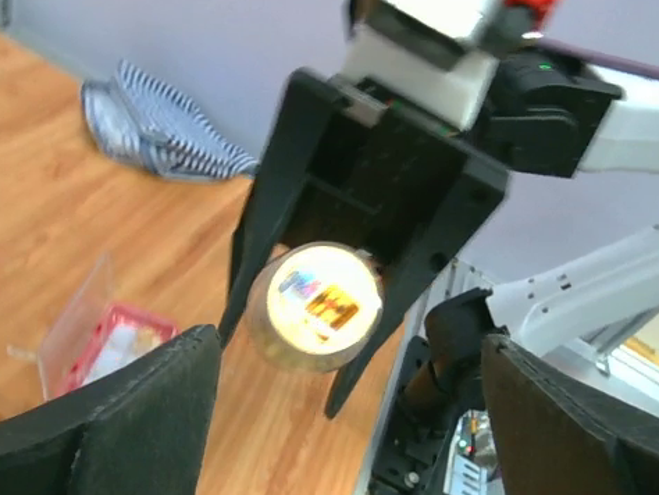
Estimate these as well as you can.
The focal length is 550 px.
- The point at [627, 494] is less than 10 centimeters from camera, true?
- Yes.
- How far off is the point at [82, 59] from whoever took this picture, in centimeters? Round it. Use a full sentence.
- From the viewpoint of this photo, the point at [82, 59] is 83 centimeters away.
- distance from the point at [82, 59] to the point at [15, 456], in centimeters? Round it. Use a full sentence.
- The real-world distance between the point at [82, 59] and the point at [15, 456] is approximately 90 centimeters.
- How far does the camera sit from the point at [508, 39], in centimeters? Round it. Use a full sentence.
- In camera coordinates, the point at [508, 39] has a depth of 19 centimeters.
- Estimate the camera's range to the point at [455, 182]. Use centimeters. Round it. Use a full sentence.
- From the lens, the point at [455, 182] is about 22 centimeters away.
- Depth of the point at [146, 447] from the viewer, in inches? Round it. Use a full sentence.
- From the viewpoint of this photo, the point at [146, 447] is 4 inches away.
